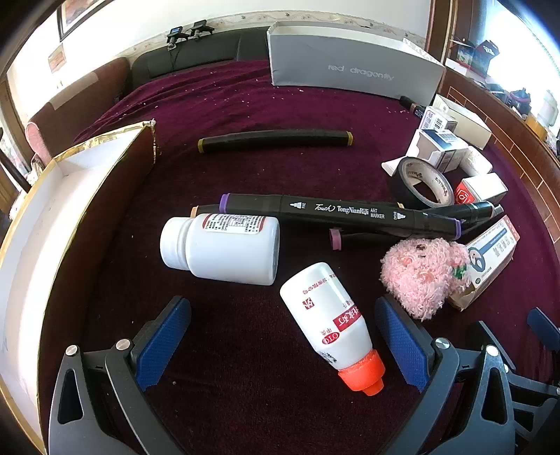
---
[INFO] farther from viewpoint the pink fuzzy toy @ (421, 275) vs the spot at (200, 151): The spot at (200, 151).
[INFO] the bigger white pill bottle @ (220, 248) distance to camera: 9.9 centimeters.
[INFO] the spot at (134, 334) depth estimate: 10.1 centimeters.
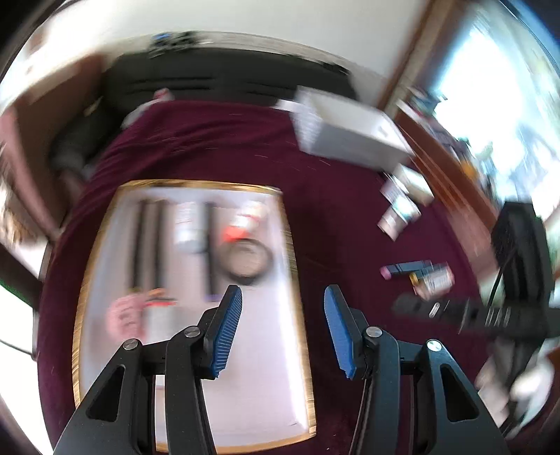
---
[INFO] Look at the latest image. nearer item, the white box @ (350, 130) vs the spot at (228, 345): The spot at (228, 345).
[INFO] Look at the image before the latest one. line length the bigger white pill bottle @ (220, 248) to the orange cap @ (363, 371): 8.8 centimeters.
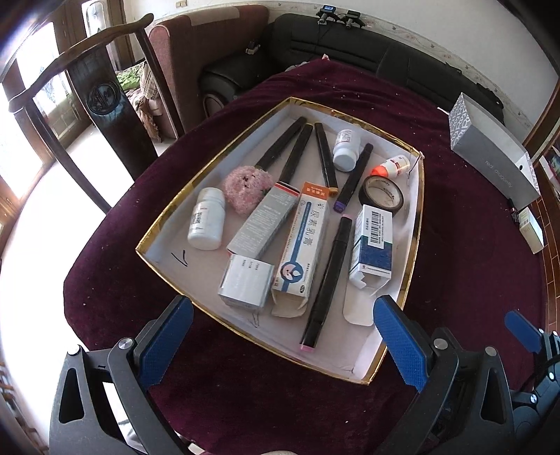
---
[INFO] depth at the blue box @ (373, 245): 18.6 centimeters.
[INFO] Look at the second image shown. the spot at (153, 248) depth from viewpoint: 23.5 centimeters.
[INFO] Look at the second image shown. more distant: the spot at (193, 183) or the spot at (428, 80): The spot at (428, 80).
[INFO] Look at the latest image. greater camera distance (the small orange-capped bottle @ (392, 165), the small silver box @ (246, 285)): The small orange-capped bottle.
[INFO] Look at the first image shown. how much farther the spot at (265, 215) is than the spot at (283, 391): 2.8 centimeters.
